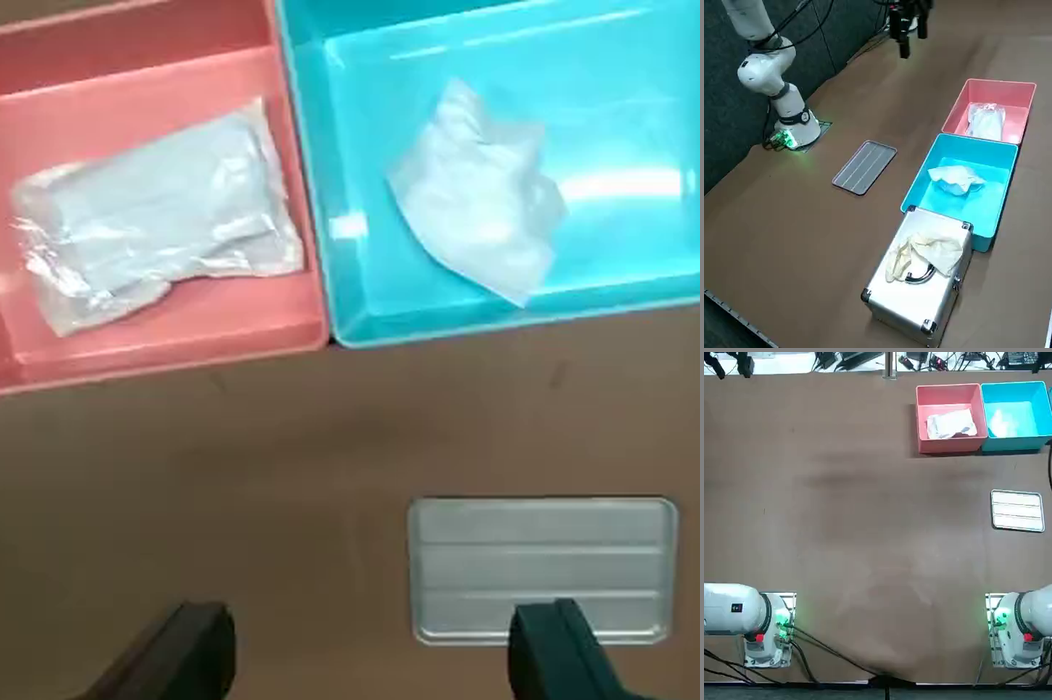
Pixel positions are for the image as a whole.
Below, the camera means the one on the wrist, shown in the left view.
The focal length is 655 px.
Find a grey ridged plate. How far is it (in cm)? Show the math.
Position in the image: (542, 567)
Opposite edges: (408, 572), (675, 572)
Span in pixels = 675 - 408 = 267 px
Actual span: about 24.1 cm
Distance = focal length * actual span / span in pixels = 655 * 24.1 / 267 = 59.1 cm
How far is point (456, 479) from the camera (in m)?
0.578
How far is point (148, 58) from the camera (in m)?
0.488
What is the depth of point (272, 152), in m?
0.505
